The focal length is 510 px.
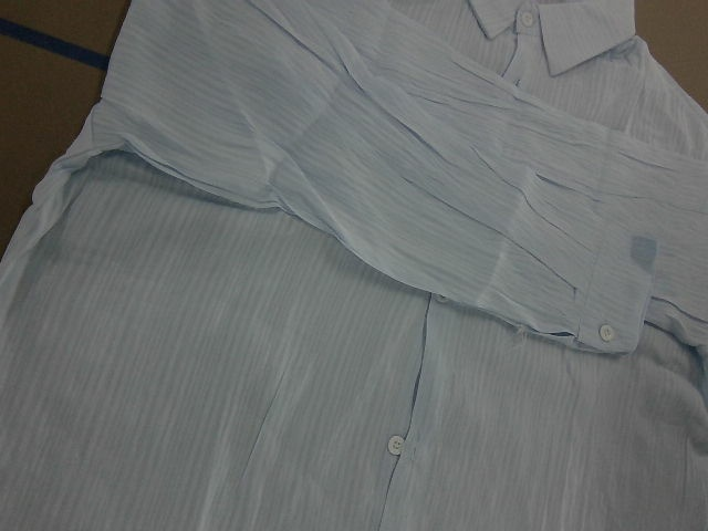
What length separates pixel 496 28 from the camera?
0.428 m

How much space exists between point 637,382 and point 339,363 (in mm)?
253

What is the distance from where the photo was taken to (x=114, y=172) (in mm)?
316

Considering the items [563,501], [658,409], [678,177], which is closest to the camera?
[563,501]

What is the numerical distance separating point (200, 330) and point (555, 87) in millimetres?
352

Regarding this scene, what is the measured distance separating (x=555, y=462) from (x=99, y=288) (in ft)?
1.108

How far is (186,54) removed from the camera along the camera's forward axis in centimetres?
33.8

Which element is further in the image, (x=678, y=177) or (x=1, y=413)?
(x=678, y=177)

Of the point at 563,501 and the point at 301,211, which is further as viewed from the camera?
the point at 563,501

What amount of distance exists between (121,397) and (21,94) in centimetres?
19.1

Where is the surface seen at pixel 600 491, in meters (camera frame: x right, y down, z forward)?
(0.187, 0.170, 0.390)

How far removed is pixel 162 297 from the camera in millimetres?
315

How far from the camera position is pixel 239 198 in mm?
336

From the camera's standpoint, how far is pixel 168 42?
335 millimetres

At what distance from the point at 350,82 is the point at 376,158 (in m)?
0.059

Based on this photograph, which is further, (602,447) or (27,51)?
(602,447)

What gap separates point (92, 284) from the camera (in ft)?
0.999

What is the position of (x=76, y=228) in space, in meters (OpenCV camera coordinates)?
(-0.164, -0.024, 0.305)

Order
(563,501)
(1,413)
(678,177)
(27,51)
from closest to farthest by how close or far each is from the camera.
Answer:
1. (1,413)
2. (27,51)
3. (563,501)
4. (678,177)

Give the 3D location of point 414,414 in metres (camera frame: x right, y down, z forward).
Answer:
(0.041, 0.100, 0.353)

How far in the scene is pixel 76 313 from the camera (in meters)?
0.299

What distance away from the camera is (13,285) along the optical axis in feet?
0.953

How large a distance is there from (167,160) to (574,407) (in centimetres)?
34.2
